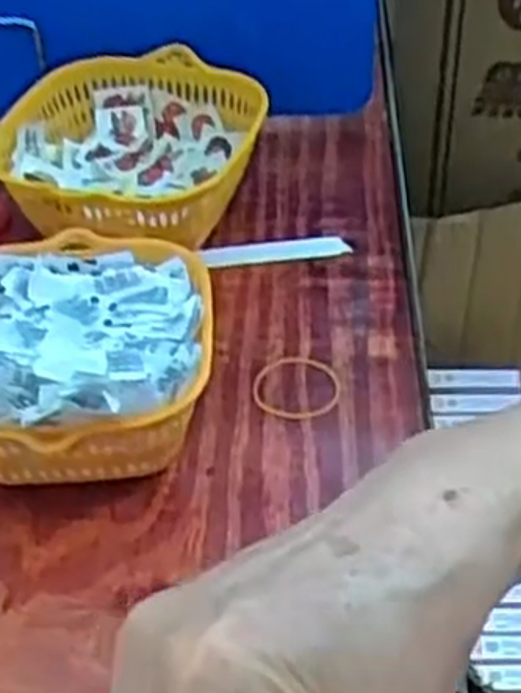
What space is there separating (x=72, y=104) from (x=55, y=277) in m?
0.185

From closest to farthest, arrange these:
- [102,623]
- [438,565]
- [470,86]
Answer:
1. [438,565]
2. [102,623]
3. [470,86]

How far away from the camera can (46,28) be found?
739 millimetres

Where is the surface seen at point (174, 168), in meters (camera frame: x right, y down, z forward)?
(-0.052, -0.106, 0.662)

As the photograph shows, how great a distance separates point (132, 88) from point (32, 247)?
0.611 ft

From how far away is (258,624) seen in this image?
0.727 feet

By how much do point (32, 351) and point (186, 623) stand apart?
30.0cm

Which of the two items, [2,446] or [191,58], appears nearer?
[2,446]

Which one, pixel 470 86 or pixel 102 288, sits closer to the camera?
pixel 102 288

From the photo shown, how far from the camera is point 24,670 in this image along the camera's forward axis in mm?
439

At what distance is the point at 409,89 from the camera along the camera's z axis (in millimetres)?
824

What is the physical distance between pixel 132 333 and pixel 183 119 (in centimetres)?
22.9

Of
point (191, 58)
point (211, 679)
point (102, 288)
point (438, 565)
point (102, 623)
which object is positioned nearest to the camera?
point (211, 679)

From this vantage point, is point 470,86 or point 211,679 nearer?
point 211,679

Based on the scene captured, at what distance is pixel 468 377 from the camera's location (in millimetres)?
888

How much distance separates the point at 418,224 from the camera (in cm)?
82.2

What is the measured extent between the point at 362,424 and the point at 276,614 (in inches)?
12.61

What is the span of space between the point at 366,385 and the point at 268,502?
0.092 meters

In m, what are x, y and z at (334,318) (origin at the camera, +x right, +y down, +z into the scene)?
(0.041, -0.015, 0.598)

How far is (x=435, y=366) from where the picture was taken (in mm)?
897

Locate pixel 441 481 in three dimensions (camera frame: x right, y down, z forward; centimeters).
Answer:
(4.5, 3.3, 26.1)

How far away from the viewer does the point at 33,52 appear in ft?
2.466

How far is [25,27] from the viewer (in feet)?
2.377
